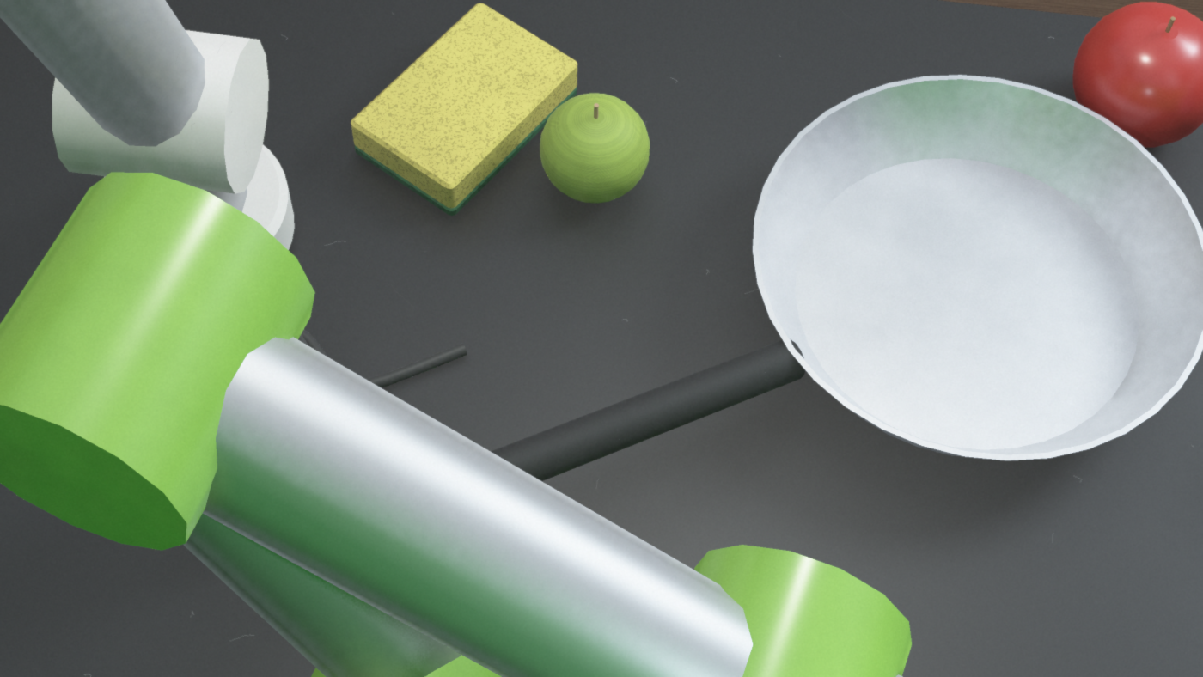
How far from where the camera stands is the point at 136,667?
2.799ft

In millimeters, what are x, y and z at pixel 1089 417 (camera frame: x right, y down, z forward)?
(254, 41, 932)

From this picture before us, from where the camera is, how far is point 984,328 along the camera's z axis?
3.143 ft

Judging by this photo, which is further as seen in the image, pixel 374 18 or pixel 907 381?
pixel 374 18

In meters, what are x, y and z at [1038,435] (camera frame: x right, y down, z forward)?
(0.226, 0.050, 0.926)

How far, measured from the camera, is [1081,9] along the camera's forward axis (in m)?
2.263

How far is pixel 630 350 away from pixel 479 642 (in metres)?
0.402

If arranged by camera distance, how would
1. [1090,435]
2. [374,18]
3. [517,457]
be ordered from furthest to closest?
[374,18] > [1090,435] > [517,457]

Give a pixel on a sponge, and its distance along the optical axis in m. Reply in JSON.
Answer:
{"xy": [464, 108], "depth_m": 0.995}

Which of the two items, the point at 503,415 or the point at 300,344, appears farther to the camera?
the point at 503,415

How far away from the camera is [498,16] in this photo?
103.0 centimetres

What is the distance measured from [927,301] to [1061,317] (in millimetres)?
72

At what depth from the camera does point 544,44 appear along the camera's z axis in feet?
3.346

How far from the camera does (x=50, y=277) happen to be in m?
0.528

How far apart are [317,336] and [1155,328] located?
44.4 cm

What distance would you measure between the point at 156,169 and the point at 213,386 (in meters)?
0.368

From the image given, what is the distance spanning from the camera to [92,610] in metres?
0.867

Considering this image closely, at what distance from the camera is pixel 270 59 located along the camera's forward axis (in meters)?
1.045
